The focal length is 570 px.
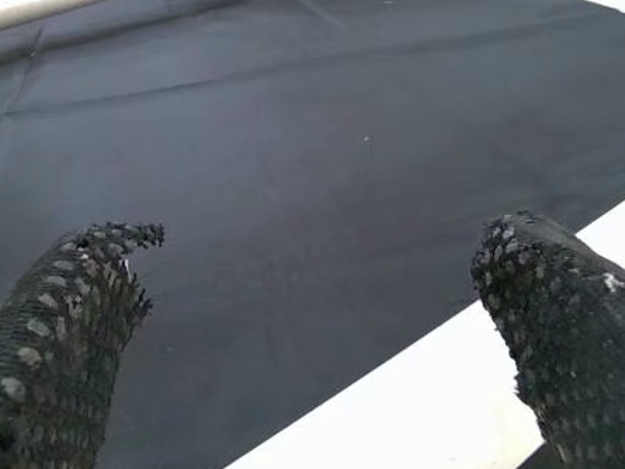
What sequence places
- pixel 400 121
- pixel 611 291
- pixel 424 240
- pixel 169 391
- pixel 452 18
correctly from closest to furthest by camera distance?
1. pixel 611 291
2. pixel 169 391
3. pixel 424 240
4. pixel 400 121
5. pixel 452 18

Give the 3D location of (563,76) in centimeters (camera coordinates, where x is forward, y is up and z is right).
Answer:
(40.4, 10.9, 17.2)

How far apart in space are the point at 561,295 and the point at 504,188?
221 millimetres

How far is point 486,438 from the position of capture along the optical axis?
0.142m

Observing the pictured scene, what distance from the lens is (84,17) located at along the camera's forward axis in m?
0.564

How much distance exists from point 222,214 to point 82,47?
1.030 feet

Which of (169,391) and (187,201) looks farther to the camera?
(187,201)

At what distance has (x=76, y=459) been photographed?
0.070 meters

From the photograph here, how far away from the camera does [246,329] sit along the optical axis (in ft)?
0.701

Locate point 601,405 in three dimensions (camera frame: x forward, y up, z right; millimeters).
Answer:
(75, -21, 35)

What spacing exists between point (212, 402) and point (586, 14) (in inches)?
19.47

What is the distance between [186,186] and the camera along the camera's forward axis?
29.7cm

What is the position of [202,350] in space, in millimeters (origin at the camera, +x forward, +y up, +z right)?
(205, -42, -40)

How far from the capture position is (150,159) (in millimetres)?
322

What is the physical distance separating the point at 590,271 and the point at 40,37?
22.19 inches

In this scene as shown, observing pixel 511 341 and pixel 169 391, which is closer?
pixel 511 341

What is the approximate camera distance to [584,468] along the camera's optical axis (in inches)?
3.10

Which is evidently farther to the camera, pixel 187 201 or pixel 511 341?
pixel 187 201

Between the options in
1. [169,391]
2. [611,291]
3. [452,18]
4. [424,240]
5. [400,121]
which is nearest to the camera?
[611,291]

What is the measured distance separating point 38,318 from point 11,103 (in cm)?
39.0

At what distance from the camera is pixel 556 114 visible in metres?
0.356

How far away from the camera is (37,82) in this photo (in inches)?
16.72

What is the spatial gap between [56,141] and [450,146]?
23.8 cm
